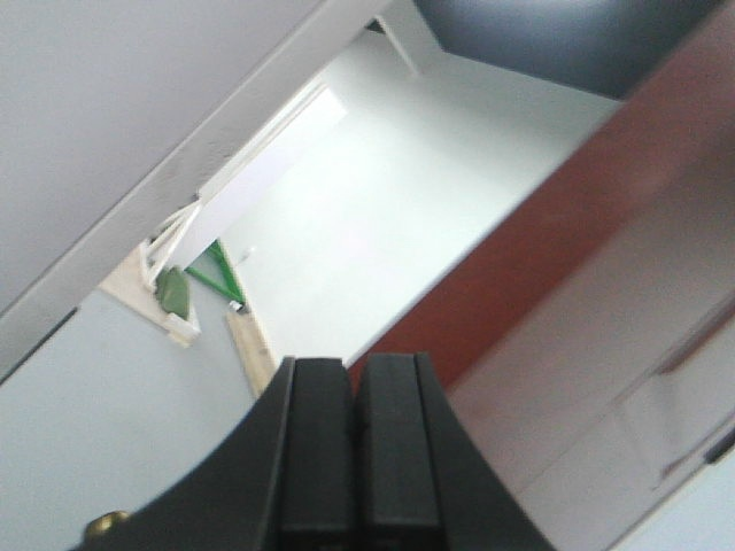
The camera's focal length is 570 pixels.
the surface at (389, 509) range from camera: 7.3 cm
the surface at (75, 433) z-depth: 164.6 cm
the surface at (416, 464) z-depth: 8.1 cm
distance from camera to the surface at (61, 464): 152.2 cm
